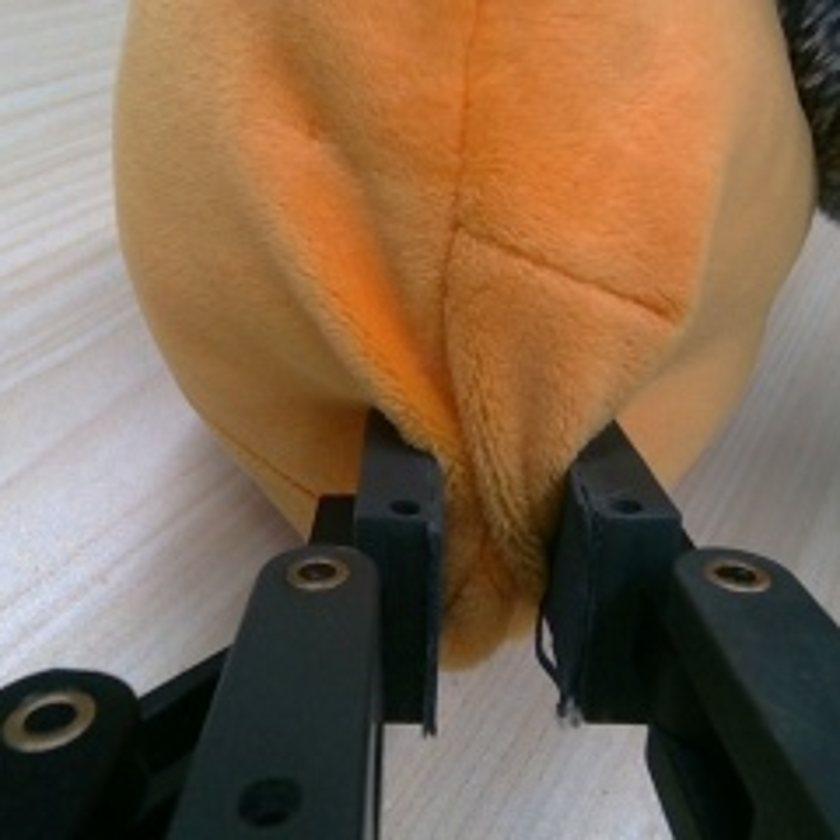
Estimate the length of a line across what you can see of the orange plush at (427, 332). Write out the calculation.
Real size ≈ 8.2 cm
Opposite edges: (155, 332), (761, 332)
Size in the image = 761 − 155 = 606 px
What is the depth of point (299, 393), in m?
0.095
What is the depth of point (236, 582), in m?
0.142
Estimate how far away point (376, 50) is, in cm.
8.2
